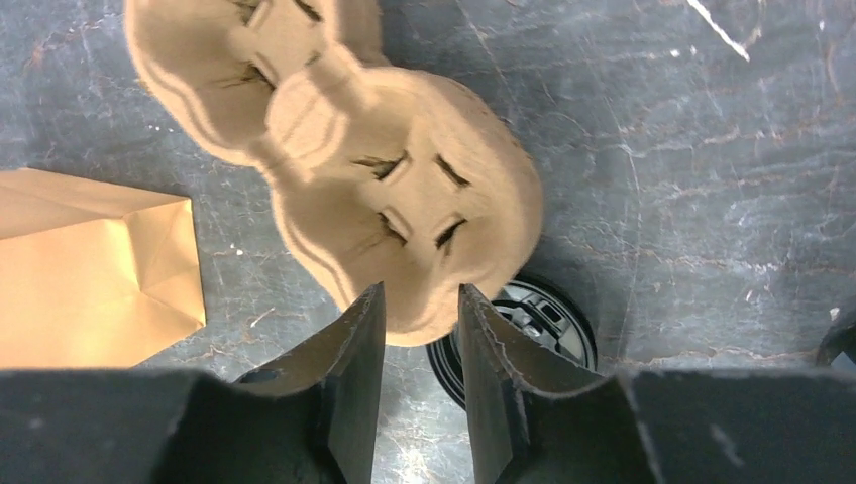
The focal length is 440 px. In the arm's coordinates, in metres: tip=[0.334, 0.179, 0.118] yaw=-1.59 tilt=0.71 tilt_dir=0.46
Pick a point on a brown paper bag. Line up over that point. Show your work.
Brown paper bag: pixel (99, 261)
Where the gripper would land: (455, 261)
Offset right in the picture ≈ -0.235 m
Offset up in the picture ≈ -0.027 m
Picture right, in the arm's axes = (cos(yaw), sin(yaw)) = (cos(-1.59), sin(-1.59)) = (-0.019, -1.000)
Picture up, in the arm's axes = (-sin(yaw), cos(yaw)) = (1.000, -0.019)
Move = offset right * picture right + offset up * picture up = -0.235 * (-0.019, -1.000) + (-0.027) * (1.000, -0.019) = (-0.023, 0.236) m
Target = tip + move = (0.334, 0.179) + (-0.023, 0.236) = (0.311, 0.415) m
Distance to move = sqrt((-0.023)^2 + 0.236^2) = 0.237 m
Lined up to begin with (within 0.02 m)? 0.237 >= 0.02, so no
